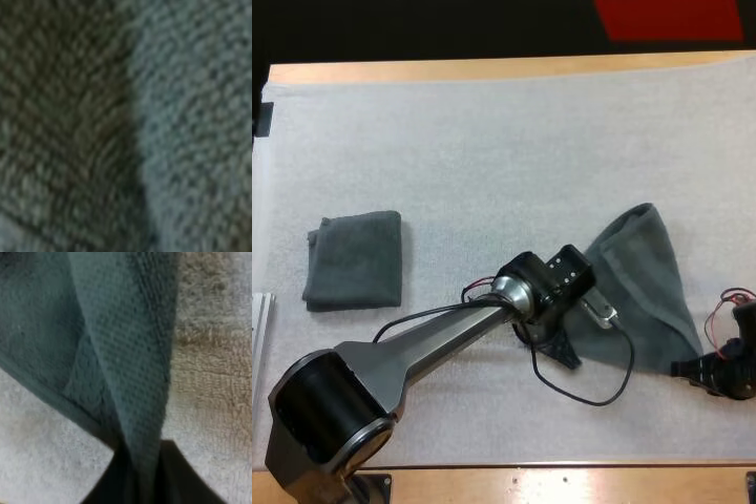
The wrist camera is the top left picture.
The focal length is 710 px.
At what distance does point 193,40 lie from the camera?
0.102 metres

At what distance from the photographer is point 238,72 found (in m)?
0.103

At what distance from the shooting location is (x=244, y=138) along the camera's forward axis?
0.345 ft

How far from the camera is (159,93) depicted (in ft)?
0.342

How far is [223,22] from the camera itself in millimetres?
101

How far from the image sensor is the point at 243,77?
10.3 centimetres

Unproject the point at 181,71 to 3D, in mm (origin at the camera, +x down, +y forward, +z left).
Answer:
(-8, 103, -8)

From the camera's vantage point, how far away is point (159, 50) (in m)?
0.103

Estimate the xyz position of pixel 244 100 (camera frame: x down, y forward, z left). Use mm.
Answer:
(-4, 104, -18)

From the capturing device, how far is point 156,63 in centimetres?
10.3

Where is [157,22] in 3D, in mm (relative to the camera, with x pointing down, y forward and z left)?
(-15, 102, -5)

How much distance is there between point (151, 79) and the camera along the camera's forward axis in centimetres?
10.4
